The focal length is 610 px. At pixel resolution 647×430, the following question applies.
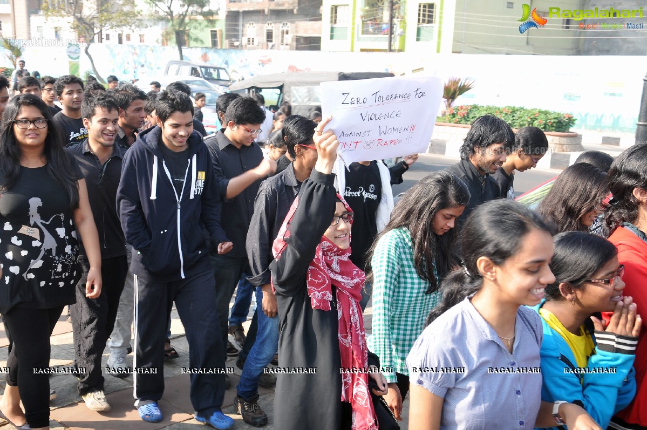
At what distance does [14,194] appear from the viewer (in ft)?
9.97

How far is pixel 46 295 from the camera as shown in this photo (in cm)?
311

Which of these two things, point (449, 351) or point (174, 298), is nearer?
point (449, 351)

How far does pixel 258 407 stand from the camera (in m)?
3.59

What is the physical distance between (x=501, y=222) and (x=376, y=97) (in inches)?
46.2

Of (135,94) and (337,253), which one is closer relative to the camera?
(337,253)

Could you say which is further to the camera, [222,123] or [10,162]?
[222,123]

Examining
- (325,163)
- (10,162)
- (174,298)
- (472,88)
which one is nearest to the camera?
(325,163)

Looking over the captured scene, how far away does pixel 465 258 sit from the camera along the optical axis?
201cm

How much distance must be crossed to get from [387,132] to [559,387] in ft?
4.79

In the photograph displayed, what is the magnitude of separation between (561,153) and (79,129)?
13.0 meters

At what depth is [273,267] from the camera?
244cm

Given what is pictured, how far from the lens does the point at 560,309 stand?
2.17 metres

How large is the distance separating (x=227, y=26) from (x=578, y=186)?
162ft

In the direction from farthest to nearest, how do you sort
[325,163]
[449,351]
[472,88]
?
[472,88] > [325,163] > [449,351]

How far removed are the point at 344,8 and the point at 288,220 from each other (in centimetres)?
3833

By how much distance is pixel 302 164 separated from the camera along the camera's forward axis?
3469mm

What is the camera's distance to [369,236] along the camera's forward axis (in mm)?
4340

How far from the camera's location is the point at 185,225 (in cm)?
353

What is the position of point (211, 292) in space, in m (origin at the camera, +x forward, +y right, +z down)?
(3.58, -0.66, 0.46)

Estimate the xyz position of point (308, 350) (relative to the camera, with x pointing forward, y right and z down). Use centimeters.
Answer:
(239, -6, 53)

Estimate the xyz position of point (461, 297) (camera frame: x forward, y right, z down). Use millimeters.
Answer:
(2117, 480, 288)

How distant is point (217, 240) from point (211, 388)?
0.86 meters
